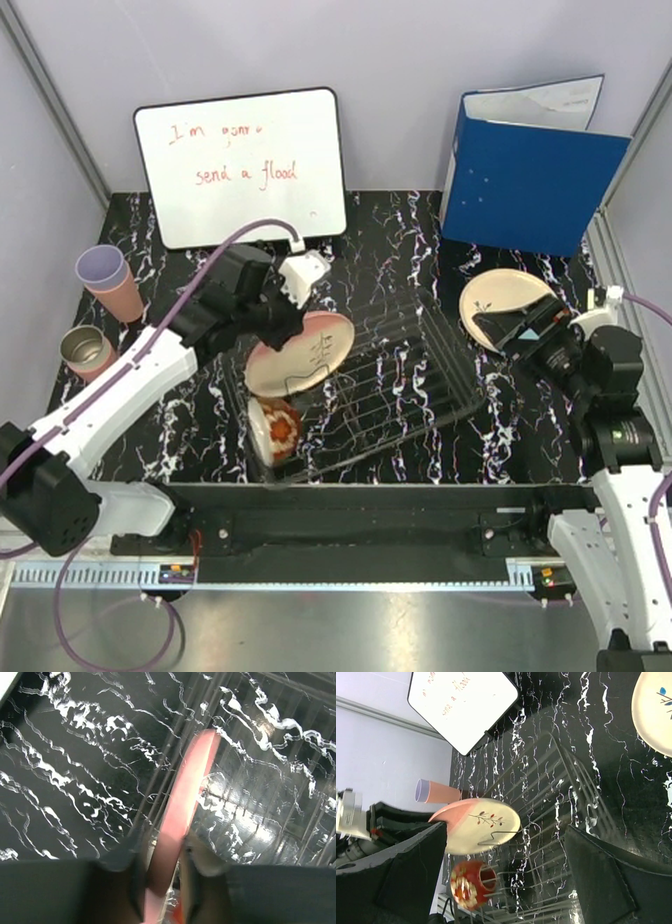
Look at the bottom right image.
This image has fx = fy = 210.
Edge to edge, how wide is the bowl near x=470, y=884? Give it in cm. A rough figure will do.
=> Just about 10 centimetres.
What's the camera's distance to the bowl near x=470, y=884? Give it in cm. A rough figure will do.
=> Looks like 44 centimetres.
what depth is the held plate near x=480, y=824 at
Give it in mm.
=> Close to 449 millimetres.
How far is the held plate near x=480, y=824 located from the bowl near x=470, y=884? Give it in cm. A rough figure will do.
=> It comes to 13 centimetres.
